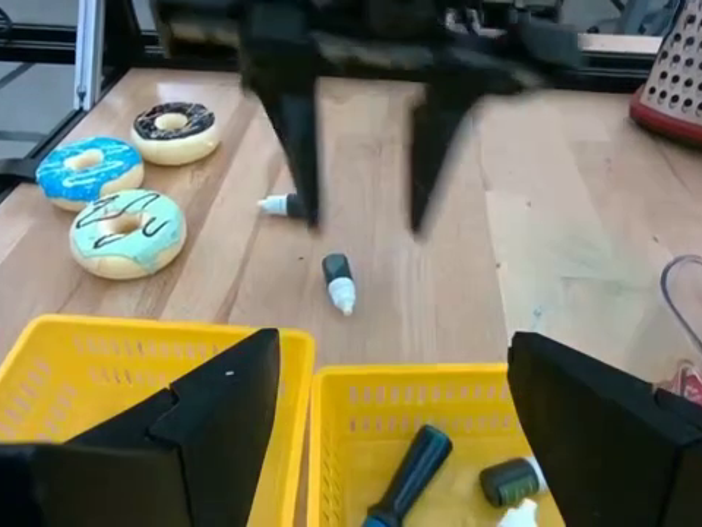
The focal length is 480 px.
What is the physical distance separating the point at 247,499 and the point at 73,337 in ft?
0.698

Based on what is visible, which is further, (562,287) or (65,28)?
(65,28)

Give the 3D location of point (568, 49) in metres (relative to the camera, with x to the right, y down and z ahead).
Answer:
(0.090, -0.089, 0.197)

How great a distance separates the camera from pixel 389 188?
425 mm

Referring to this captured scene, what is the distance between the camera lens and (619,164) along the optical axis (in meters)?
0.454

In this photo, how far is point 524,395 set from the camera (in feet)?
0.318

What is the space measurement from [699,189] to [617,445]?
0.461 meters

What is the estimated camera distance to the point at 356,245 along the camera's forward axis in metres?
0.373

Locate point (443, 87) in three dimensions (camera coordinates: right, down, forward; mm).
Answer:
(38, -72, 194)

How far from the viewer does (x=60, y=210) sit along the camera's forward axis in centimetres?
39.8

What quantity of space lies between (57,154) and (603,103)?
56.4 centimetres

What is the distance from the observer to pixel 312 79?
18.4cm

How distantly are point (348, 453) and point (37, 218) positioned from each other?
326 millimetres

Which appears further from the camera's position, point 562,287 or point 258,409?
point 562,287

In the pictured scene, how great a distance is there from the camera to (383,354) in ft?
0.992

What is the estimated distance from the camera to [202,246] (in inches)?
14.54

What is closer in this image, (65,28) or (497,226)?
(497,226)
